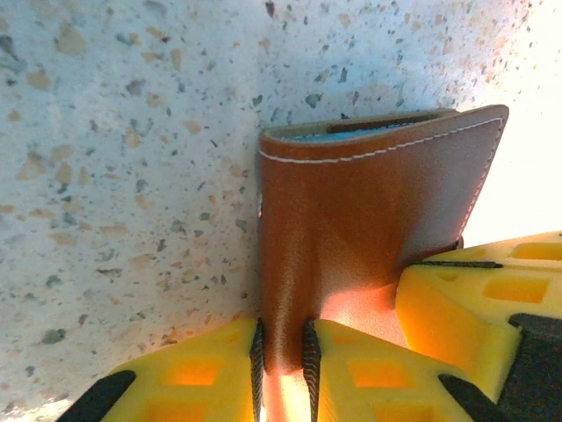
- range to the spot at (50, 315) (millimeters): 62
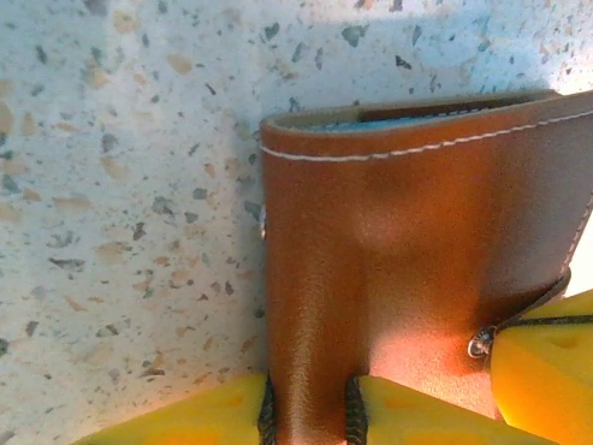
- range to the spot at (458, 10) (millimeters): 85
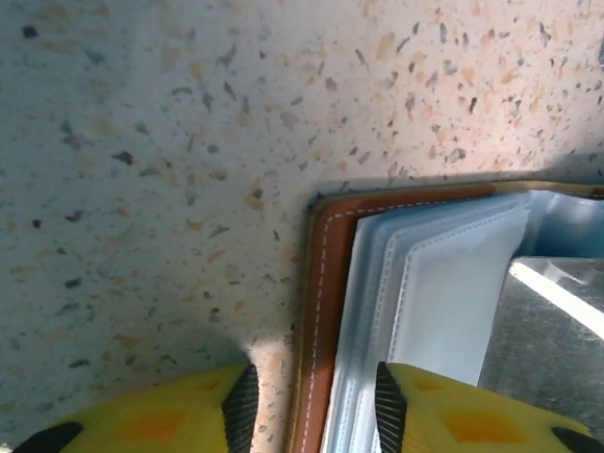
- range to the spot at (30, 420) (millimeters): 69
